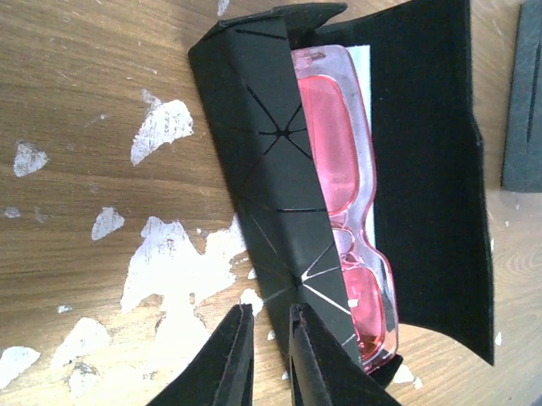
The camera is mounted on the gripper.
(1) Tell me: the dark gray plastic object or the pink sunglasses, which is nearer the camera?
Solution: The pink sunglasses.
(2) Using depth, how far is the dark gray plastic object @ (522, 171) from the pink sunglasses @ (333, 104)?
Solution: 24.6 cm.
